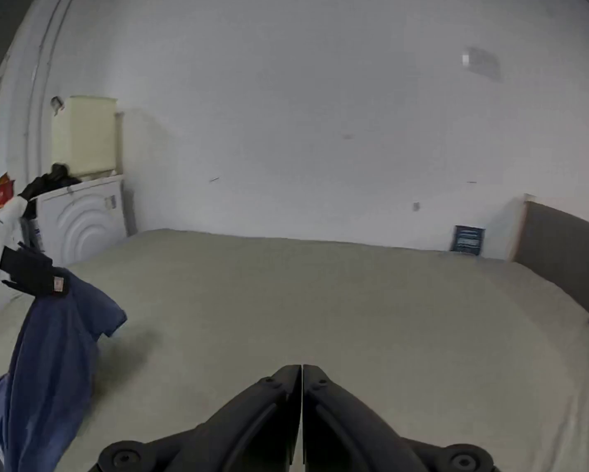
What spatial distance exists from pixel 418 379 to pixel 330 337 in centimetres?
18.6

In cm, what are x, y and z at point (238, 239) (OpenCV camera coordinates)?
(-25.6, 1.3, 105.4)

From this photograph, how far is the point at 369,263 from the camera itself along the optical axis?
0.784m

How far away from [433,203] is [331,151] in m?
0.518

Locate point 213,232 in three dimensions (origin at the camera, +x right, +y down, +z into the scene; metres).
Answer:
(-0.430, -0.025, 1.206)

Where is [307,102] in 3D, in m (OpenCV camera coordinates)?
(0.053, -0.599, 0.949)

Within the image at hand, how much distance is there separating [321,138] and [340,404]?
104.6cm

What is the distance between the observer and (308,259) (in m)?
0.824

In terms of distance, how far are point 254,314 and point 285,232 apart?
2.183 ft

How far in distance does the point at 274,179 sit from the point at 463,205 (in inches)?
35.49

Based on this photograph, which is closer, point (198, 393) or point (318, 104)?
point (198, 393)

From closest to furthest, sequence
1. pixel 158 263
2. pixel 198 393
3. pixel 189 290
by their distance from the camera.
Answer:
pixel 198 393 < pixel 189 290 < pixel 158 263

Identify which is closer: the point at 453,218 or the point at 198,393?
the point at 198,393

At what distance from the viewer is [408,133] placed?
2.952ft

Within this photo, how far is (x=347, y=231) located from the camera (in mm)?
1069

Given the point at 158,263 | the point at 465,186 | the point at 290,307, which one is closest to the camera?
the point at 290,307

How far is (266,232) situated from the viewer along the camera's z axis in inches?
45.23

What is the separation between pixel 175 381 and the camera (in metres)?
0.296

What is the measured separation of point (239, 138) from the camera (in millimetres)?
1052

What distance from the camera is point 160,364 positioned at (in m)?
0.327

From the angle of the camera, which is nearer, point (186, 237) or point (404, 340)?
point (404, 340)

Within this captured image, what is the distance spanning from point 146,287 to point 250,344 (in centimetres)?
40.3

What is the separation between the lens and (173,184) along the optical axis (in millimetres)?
1186
